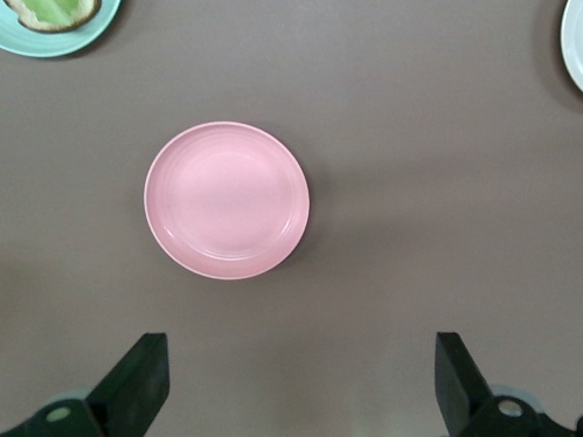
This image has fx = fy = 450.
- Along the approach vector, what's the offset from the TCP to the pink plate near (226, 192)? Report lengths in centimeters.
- about 40.3 cm
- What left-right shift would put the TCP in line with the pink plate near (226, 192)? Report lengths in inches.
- left by 4.8 in
